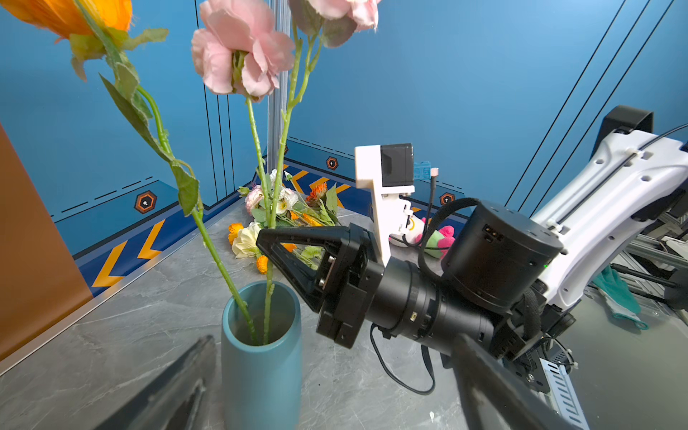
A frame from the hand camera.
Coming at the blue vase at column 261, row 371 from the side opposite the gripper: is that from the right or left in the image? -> left
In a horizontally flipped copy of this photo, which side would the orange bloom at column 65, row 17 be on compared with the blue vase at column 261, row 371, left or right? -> right
